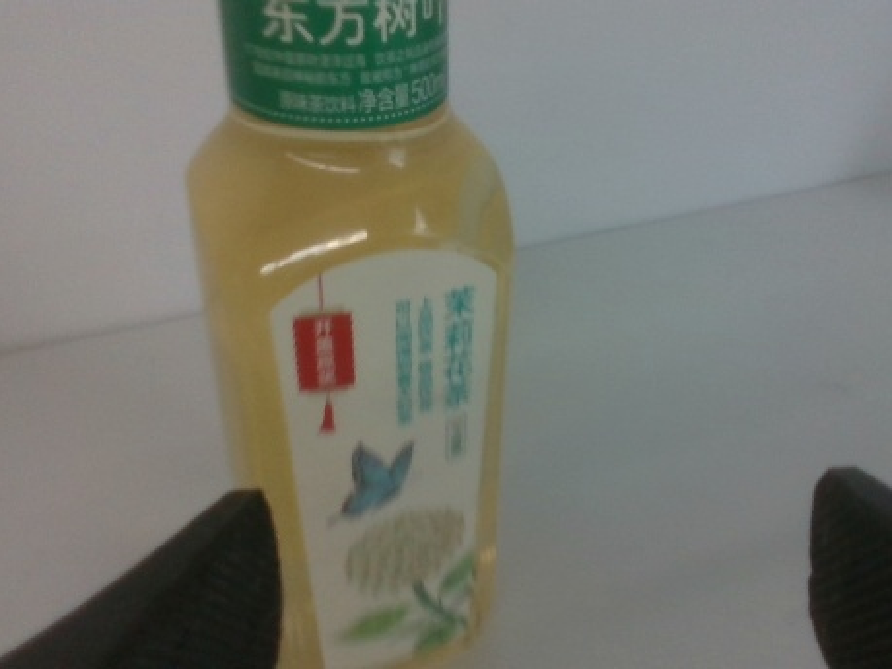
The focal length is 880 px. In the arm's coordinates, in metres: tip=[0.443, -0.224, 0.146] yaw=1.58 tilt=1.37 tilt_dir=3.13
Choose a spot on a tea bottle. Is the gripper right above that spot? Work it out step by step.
Tea bottle: pixel (360, 358)
Going straight down, the gripper lands: below the image
Error right in the image ~ -0.034 m
Error up in the image ~ 0.052 m
Image right, in the arm's axes = (cos(yaw), sin(yaw)) = (cos(1.58), sin(1.58)) = (-0.009, 1.000)
Image up, in the arm's axes = (-sin(yaw), cos(yaw)) = (-1.000, -0.009)
Move = error right * image right + error up * image up = -0.034 * (-0.009, 1.000) + 0.052 * (-1.000, -0.009) = (-0.052, -0.034) m
Target = tip + move = (0.443, -0.224) + (-0.052, -0.034) = (0.391, -0.258) m
Length of the move = sqrt((-0.052)**2 + (-0.034)**2) = 0.062 m
Lined up (within 0.02 m)? 0.062 >= 0.02, so no
